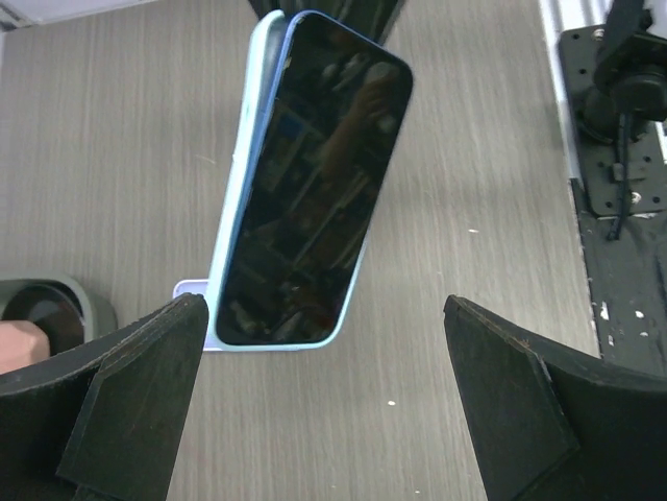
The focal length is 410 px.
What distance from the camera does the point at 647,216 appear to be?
377 mm

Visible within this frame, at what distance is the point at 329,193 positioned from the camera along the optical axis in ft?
0.62

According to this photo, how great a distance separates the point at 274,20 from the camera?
16.8 centimetres

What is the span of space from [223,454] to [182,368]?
33.8 centimetres

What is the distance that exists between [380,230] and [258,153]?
0.888ft

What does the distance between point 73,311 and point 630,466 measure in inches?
19.33

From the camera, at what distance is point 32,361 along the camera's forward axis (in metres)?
0.42

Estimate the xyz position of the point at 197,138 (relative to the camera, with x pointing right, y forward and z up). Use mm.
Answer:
(-164, 486, 136)

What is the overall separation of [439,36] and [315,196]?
36.8 centimetres

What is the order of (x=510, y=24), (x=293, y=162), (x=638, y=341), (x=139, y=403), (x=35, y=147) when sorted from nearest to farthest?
(x=139, y=403) → (x=293, y=162) → (x=638, y=341) → (x=510, y=24) → (x=35, y=147)

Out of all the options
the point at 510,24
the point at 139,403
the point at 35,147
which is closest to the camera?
the point at 139,403

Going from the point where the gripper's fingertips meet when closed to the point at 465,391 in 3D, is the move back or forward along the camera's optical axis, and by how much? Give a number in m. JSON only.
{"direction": "back", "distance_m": 0.022}

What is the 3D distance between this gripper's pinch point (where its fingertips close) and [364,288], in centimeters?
26.9

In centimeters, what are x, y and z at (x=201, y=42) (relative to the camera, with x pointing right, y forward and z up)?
(-16.8, 51.2, 26.5)

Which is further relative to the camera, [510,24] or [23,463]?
[510,24]

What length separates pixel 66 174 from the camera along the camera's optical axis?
51.2cm

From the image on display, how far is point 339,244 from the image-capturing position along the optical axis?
0.20 m

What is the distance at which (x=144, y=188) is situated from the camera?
19.16 inches

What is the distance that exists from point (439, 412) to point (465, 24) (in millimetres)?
411

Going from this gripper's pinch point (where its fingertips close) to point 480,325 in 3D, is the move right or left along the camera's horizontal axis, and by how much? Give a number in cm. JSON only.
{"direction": "right", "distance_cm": 4.4}

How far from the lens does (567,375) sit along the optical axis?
0.08 meters

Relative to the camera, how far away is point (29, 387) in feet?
0.21

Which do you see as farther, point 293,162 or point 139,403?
point 293,162

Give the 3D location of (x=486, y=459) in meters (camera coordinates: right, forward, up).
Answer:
(0.041, 0.111, -0.057)

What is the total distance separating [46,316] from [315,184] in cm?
42.2

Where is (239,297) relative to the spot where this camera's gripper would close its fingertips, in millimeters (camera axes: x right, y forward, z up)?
(-38, 30, -2)

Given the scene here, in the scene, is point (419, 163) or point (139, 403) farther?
point (419, 163)
